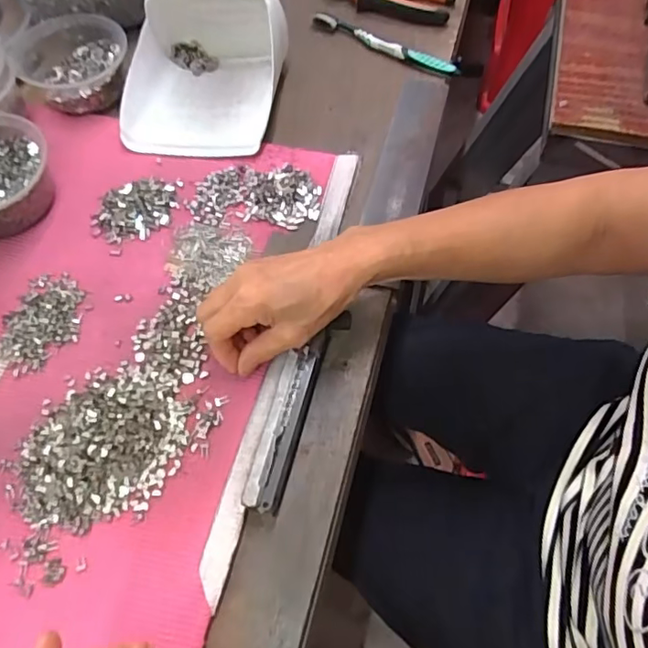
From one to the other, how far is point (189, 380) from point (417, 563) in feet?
0.983

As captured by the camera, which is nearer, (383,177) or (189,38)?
(383,177)

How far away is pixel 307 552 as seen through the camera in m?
0.404

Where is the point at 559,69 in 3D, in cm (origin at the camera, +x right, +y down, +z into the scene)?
(27.1, -29.4, 61.2)

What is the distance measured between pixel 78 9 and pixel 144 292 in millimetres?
342

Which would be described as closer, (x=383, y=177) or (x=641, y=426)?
(x=641, y=426)

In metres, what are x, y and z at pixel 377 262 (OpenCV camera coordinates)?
(0.038, -0.045, 0.392)

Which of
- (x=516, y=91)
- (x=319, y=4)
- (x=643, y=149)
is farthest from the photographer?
(x=516, y=91)

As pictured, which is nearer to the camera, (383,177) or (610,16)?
(383,177)

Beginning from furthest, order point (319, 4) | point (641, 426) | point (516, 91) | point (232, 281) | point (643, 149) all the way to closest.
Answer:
point (516, 91)
point (319, 4)
point (643, 149)
point (232, 281)
point (641, 426)

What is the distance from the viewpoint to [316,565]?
400 mm

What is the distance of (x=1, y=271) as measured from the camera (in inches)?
19.65

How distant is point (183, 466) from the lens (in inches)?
16.50

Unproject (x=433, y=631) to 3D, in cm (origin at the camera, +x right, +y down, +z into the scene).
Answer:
(10.4, 28.6, 55.6)

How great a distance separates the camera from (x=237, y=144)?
21.00 inches

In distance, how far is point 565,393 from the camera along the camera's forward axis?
567 mm

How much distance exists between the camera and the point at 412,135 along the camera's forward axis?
528mm

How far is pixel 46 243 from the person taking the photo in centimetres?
50.9

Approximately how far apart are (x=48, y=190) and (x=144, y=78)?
158 mm

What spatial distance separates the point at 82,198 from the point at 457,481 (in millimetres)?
483

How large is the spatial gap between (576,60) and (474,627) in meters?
0.607

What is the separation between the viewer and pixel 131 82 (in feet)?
1.812

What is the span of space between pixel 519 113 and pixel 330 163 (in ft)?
1.849
